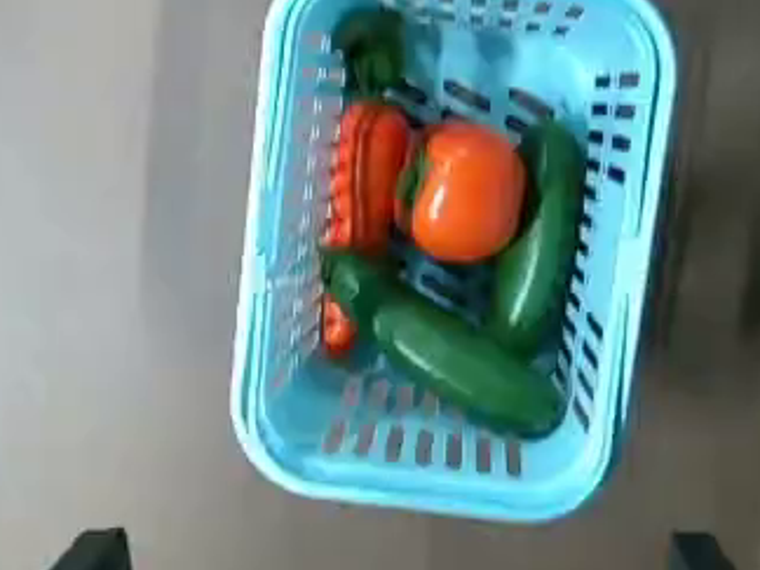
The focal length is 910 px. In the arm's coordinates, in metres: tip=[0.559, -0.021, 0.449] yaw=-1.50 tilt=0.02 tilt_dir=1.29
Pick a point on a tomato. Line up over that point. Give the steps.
Tomato: at (463, 193)
Going straight down, the gripper lands at: (457, 247)
Offset right in the picture ~ 0.003 m
Offset up in the picture ~ 0.032 m
Picture right, in the arm's axes = (cos(yaw), sin(yaw)) = (cos(-1.50), sin(-1.50)) = (0.071, -0.997)
Picture up, in the arm's axes = (-sin(yaw), cos(yaw)) = (0.997, 0.071)
Move = offset right * picture right + offset up * picture up = 0.003 * (0.071, -0.997) + 0.032 * (0.997, 0.071) = (0.032, -0.001) m
Target = tip + move = (0.559, -0.021) + (0.032, -0.001) = (0.591, -0.022) m
Distance to move = sqrt(0.032**2 + (-0.001)**2) = 0.032 m
Lined up to begin with (within 0.02 m)? 0.032 >= 0.02, so no
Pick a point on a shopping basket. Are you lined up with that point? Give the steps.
Shopping basket: at (620, 104)
Going straight down, the gripper lands at: (457, 247)
Offset right in the picture ~ 0.089 m
Offset up in the picture ~ 0.081 m
Picture right, in the arm's axes = (cos(yaw), sin(yaw)) = (cos(-1.50), sin(-1.50)) = (0.071, -0.997)
Picture up, in the arm's axes = (-sin(yaw), cos(yaw)) = (0.997, 0.071)
Move = offset right * picture right + offset up * picture up = 0.089 * (0.071, -0.997) + 0.081 * (0.997, 0.071) = (0.087, -0.083) m
Target = tip + move = (0.559, -0.021) + (0.087, -0.083) = (0.646, -0.104) m
Distance to move = sqrt(0.087**2 + (-0.083)**2) = 0.120 m
Lined up (within 0.02 m)? 0.120 >= 0.02, so no
